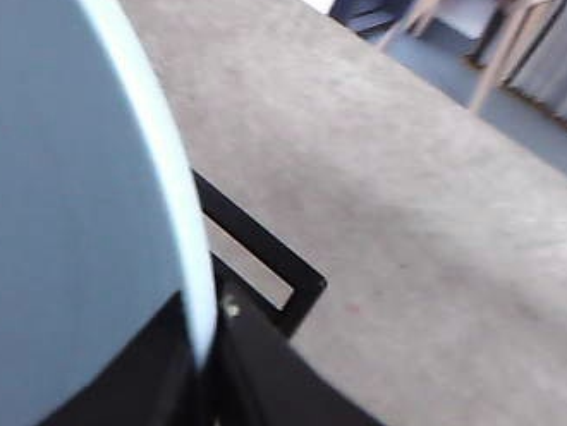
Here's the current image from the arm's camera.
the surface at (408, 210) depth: 73.7 centimetres
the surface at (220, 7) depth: 90.4 centimetres
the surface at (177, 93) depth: 71.9 centimetres
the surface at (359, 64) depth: 94.5 centimetres
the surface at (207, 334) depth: 11.5 centimetres
